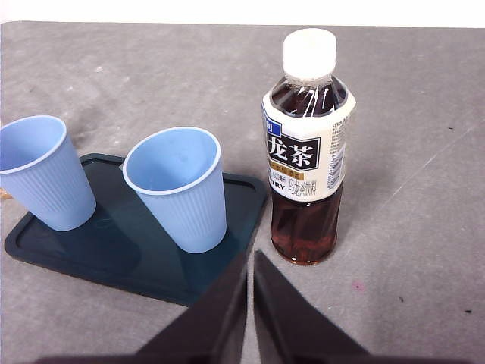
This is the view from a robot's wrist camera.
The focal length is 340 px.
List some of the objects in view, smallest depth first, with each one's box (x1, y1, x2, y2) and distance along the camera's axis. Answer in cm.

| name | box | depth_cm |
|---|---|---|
| light blue cup | [0, 115, 96, 231] | 30.6 |
| light blue cup | [123, 127, 227, 253] | 33.7 |
| black tray | [5, 154, 266, 306] | 35.8 |

